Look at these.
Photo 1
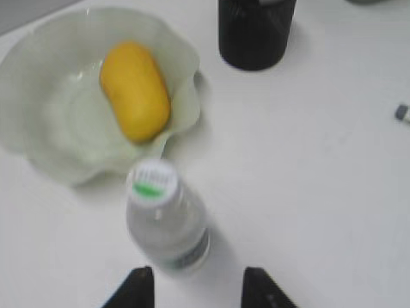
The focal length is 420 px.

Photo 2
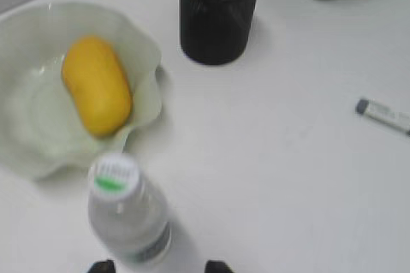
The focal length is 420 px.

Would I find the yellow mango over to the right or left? Left
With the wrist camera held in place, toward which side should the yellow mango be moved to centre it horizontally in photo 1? Right
